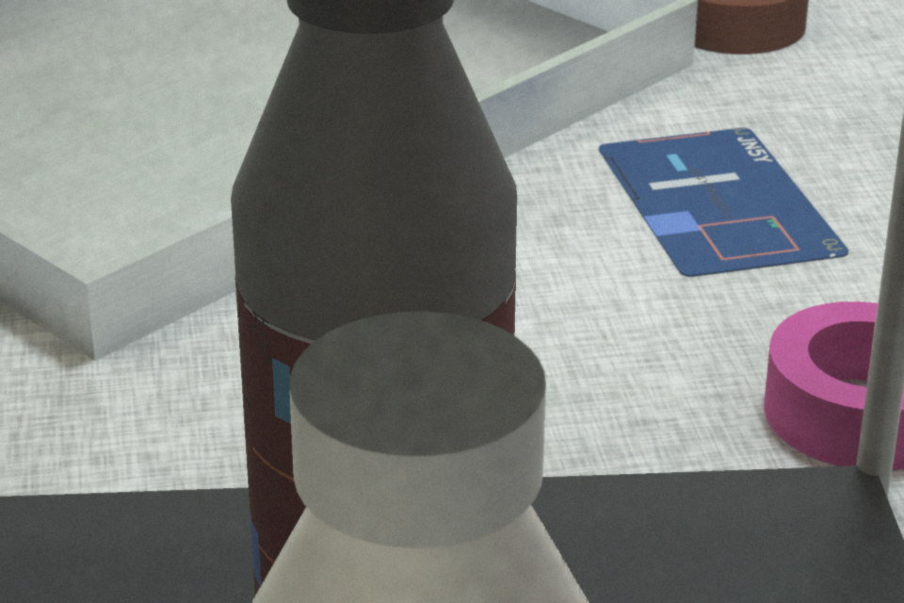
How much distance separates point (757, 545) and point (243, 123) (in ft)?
0.888

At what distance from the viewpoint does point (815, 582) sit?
1.577 ft

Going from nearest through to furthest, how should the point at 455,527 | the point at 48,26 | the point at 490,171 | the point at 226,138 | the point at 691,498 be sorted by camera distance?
the point at 455,527, the point at 490,171, the point at 691,498, the point at 226,138, the point at 48,26

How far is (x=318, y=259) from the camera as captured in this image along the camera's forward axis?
1.212ft

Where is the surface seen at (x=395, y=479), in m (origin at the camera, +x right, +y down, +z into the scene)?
(-0.006, 0.020, 0.231)

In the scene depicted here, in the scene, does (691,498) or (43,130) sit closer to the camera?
(691,498)

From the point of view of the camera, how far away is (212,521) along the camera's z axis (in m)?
0.500

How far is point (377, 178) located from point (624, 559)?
6.20 inches

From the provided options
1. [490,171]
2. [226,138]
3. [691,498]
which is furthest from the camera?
[226,138]

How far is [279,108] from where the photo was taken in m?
0.373

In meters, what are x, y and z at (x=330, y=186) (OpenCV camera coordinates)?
(-0.022, -0.021, 0.367)

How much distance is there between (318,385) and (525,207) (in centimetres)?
41.2

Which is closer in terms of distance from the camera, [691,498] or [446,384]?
[446,384]

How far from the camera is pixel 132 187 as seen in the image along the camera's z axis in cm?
65.2

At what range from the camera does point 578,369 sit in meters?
0.572

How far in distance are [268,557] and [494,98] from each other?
274mm

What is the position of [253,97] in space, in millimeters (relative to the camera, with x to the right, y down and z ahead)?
(-68, -70, 707)

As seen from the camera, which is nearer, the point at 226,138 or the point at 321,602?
the point at 321,602

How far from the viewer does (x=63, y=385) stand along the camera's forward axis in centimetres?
56.4

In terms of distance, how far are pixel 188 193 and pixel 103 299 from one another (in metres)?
0.089

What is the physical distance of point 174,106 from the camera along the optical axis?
0.701 m

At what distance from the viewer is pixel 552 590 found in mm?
251

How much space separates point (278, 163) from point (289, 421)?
52 millimetres
